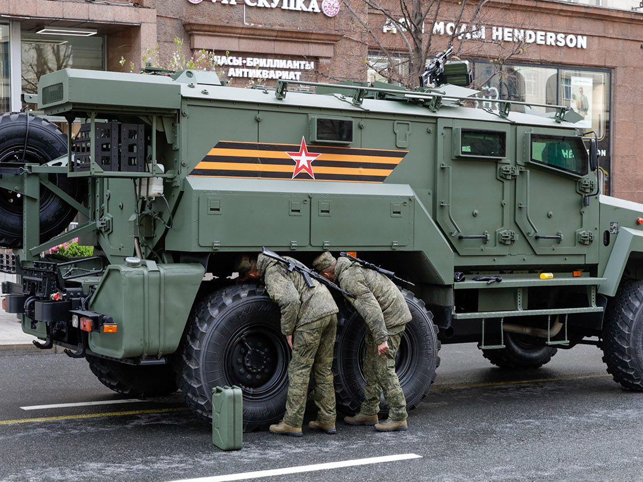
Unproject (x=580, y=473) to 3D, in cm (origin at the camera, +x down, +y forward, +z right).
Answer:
(166, 666, 185)

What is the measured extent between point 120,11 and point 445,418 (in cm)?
1482

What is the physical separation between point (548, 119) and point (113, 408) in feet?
17.2

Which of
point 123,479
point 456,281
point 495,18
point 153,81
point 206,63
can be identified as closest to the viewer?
point 123,479

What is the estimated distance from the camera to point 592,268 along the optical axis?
32.8 ft

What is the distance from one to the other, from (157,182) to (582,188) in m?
4.54

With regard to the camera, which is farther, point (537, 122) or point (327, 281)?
point (537, 122)

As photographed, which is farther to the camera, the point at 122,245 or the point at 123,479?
the point at 122,245

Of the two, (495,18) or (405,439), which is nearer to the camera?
(405,439)

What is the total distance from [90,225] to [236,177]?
1.64m

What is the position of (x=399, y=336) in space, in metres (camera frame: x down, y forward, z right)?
(0.82, 8.00, 0.67)

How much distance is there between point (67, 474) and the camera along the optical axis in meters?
6.47

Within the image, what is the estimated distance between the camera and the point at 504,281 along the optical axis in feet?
30.0

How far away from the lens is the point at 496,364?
1134cm

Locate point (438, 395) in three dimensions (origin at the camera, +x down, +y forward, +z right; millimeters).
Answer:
(1603, 9675, 1209)

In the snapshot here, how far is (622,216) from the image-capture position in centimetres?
1006

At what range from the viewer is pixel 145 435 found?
7692 millimetres

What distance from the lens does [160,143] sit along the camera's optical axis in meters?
7.89

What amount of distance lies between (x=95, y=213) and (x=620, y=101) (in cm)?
2200

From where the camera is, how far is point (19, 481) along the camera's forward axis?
6.29 m

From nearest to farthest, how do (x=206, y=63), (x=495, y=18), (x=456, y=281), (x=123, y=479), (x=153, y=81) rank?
1. (x=123, y=479)
2. (x=153, y=81)
3. (x=456, y=281)
4. (x=206, y=63)
5. (x=495, y=18)

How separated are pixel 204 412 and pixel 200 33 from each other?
15.1 metres

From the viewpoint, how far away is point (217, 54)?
70.9 ft
